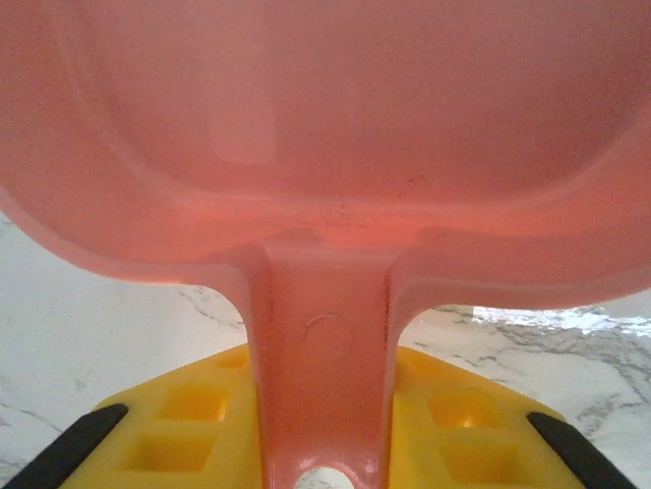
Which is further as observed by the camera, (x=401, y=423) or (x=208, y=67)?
(x=208, y=67)

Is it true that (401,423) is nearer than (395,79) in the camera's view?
Yes

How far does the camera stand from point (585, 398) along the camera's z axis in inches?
4.02

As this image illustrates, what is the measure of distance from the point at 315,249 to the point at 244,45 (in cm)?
5.0

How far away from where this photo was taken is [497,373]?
105 millimetres

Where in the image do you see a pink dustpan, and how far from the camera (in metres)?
[326,153], 0.092 metres

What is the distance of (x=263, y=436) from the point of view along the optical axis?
60mm

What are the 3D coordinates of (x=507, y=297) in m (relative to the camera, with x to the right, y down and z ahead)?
(0.029, 0.009, 0.063)

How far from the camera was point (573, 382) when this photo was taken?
0.332ft

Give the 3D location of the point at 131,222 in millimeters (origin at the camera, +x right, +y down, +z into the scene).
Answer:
(-41, -4, 85)

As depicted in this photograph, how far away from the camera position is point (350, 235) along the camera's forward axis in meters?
0.081

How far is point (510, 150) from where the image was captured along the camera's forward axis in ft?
0.284

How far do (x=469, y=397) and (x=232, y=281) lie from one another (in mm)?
45

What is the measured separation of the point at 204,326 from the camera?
121 millimetres

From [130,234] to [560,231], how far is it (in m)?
0.086

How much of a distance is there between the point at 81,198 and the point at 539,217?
96 millimetres

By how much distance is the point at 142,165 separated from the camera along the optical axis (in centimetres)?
9.7

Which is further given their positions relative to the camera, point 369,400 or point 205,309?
point 205,309
